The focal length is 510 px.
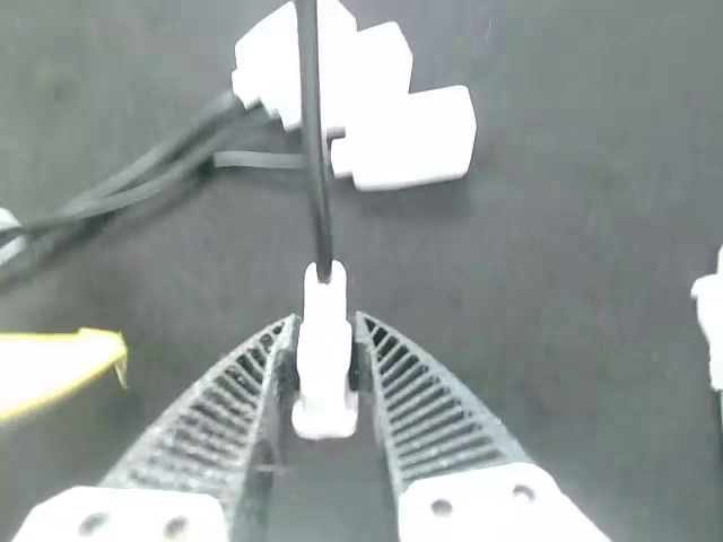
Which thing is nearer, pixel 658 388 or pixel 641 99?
pixel 658 388

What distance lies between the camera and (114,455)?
189mm

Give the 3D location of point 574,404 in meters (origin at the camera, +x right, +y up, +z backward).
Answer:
(0.080, -0.051, -0.187)

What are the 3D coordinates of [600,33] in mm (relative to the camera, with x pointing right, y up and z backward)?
(116, 109, -244)

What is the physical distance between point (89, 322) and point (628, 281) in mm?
214

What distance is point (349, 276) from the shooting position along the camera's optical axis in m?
0.21

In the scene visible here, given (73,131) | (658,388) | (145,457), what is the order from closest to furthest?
(145,457) → (658,388) → (73,131)

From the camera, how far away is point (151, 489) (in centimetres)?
7.9

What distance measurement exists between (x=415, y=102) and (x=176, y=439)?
15.6 cm

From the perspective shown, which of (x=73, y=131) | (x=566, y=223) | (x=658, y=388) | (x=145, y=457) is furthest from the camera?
(x=73, y=131)

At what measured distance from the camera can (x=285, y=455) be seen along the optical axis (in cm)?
18.6

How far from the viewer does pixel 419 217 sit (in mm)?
216

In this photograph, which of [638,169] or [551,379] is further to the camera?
[638,169]

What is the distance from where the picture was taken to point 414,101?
0.20 meters

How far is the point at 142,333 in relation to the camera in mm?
203

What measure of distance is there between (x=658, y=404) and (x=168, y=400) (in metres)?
0.18

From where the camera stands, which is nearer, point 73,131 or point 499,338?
point 499,338

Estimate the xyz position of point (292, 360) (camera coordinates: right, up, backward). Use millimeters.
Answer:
(-15, -23, -119)

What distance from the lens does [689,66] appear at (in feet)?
0.77

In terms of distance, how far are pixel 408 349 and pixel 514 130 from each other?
15.0cm

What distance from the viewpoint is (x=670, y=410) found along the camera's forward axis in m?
0.18

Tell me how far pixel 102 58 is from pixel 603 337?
0.851 feet
